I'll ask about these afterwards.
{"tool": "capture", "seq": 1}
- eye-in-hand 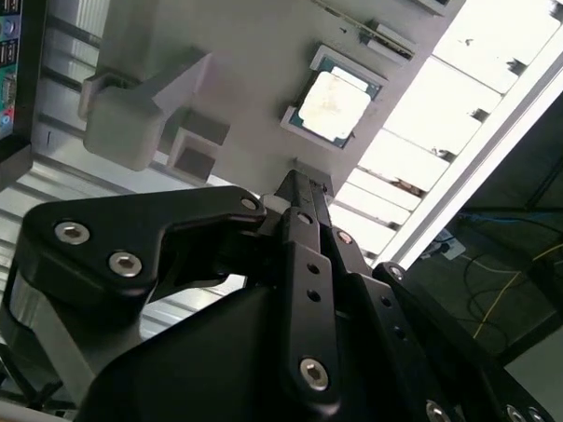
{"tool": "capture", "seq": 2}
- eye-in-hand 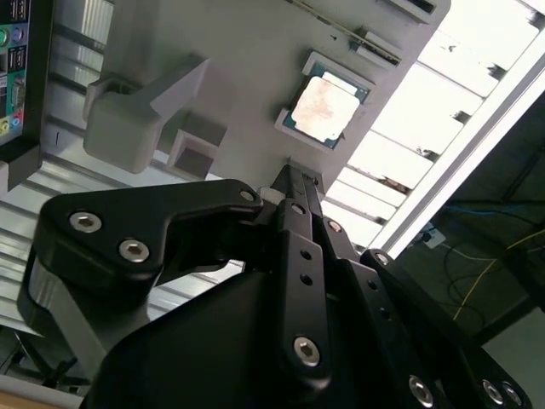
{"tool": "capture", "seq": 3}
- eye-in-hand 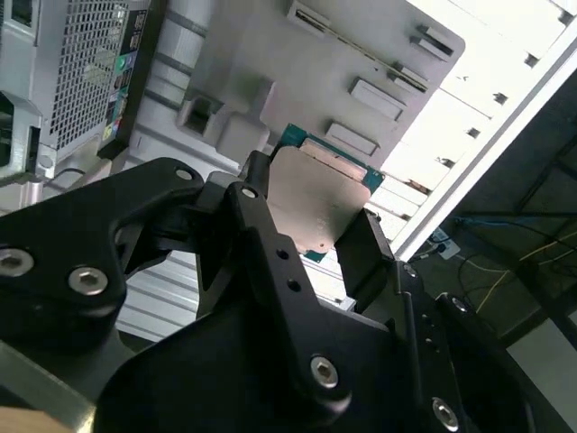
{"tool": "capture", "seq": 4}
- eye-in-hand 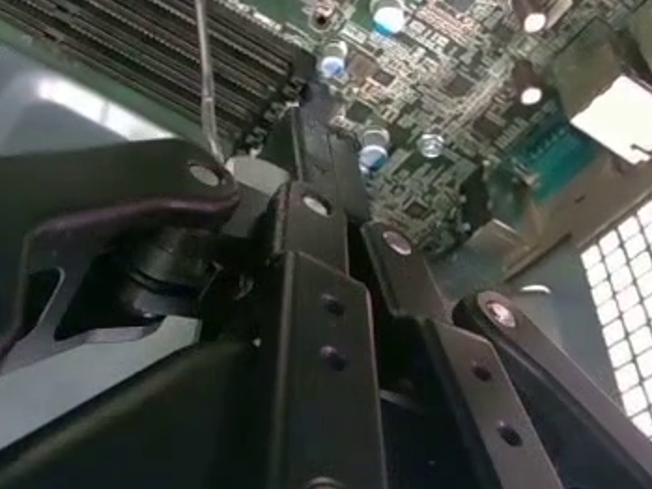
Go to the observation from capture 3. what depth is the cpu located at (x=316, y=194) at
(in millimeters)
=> 149 mm.
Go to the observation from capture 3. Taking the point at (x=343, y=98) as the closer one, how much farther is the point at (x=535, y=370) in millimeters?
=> 1243 mm.
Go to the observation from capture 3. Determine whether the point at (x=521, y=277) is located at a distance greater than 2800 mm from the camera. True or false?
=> False.
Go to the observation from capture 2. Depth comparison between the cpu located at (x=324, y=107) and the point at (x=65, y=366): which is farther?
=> The point at (x=65, y=366).
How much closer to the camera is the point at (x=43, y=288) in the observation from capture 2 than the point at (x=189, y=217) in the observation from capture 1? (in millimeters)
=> 21 mm.
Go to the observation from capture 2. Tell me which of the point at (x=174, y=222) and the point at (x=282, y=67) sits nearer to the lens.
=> The point at (x=174, y=222).
